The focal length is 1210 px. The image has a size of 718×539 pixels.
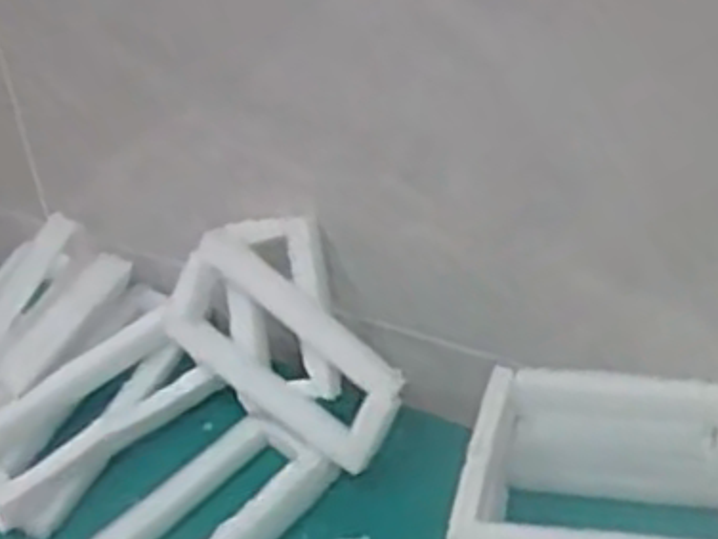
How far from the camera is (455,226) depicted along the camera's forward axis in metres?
1.002

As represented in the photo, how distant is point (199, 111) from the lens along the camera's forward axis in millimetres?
1041

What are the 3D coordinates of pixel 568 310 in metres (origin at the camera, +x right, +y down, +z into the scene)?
(0.171, 0.033, 0.985)

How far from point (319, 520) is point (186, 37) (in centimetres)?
40.0

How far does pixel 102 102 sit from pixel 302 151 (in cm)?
18.9

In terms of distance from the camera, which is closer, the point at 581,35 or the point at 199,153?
the point at 581,35

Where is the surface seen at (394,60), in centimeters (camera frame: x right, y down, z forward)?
(2.7, -15.9, 91.7)

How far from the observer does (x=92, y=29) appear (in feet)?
3.231

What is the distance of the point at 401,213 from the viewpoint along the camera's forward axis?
1.012m

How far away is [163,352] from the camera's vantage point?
105.9 cm

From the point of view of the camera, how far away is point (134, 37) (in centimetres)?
98.0

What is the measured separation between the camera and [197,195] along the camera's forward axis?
44.34 inches

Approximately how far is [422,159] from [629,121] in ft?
0.592

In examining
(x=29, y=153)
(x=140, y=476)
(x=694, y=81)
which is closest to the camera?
(x=694, y=81)

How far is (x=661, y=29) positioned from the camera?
0.802m

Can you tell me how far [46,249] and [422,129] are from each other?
392 millimetres

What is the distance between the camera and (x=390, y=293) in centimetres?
105.4

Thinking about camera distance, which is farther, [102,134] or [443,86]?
[102,134]

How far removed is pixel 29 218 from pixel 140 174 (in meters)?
0.136

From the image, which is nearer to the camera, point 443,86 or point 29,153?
point 443,86

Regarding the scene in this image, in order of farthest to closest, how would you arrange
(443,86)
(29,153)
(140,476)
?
1. (29,153)
2. (140,476)
3. (443,86)

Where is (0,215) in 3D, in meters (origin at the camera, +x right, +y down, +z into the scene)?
(-0.357, -0.054, 1.208)

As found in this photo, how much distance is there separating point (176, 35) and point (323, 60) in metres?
0.123
